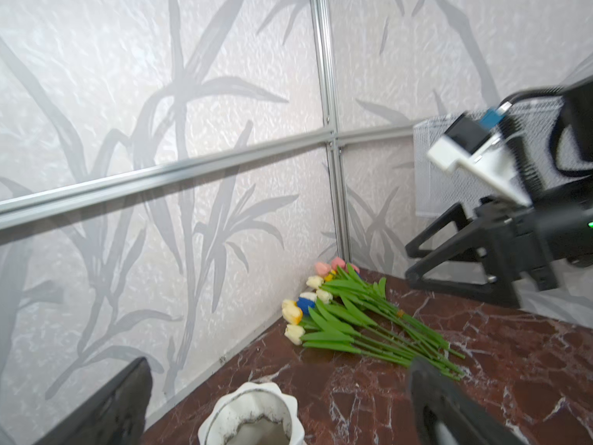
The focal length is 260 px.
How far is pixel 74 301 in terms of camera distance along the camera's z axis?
37.9cm

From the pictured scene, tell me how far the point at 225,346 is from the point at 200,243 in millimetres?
238

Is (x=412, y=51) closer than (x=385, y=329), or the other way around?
(x=385, y=329)

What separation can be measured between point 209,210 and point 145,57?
0.274 meters

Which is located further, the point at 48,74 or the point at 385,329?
the point at 385,329

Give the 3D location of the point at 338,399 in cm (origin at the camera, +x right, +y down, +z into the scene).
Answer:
(6.9, 27.9, 44.2)

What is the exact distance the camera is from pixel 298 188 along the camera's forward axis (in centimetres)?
72.6

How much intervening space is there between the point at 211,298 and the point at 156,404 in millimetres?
205

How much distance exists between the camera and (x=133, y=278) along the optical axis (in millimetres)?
439

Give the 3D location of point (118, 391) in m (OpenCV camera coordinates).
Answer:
(-0.053, 0.047, 0.073)

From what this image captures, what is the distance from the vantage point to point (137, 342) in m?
0.452

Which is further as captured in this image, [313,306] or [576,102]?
[313,306]

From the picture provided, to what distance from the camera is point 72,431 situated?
5.9 cm

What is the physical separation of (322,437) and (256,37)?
72.6 cm

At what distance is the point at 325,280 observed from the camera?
0.707 meters

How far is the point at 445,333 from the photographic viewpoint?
53.9cm

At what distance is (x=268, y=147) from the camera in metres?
0.586
